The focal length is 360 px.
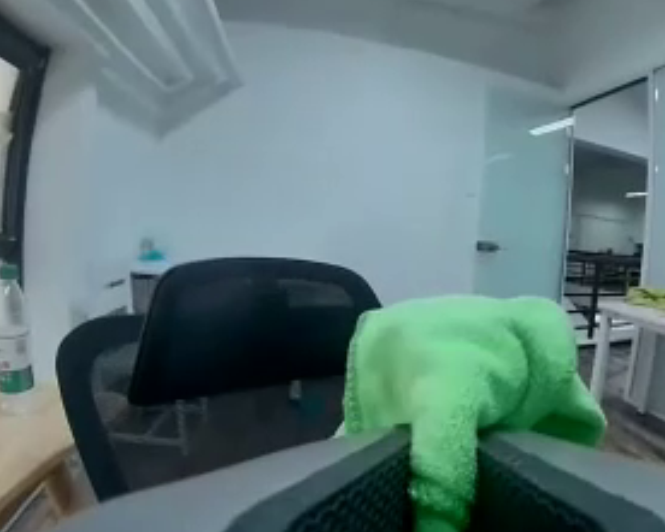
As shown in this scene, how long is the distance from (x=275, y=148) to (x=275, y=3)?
1.131 m

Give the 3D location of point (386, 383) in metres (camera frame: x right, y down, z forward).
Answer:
(0.016, 0.037, 0.112)

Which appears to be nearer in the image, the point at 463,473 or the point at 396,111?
the point at 463,473

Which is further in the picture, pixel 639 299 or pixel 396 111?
pixel 396 111

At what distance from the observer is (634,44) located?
5.679 feet

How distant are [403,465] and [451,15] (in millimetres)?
3294

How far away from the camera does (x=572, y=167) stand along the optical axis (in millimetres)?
2601

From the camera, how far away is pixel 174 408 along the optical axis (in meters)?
0.443

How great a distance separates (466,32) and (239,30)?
5.744 ft

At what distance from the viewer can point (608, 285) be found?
2.788 m

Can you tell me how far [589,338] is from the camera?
9.415ft

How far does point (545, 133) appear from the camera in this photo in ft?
8.428

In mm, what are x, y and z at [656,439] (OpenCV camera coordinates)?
(1657, 976, 1335)

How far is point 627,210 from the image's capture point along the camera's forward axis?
268.5cm

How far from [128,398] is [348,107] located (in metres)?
2.472

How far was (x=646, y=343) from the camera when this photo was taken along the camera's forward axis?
1.672 metres

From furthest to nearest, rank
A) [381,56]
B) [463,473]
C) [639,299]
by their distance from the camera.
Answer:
[381,56] → [639,299] → [463,473]
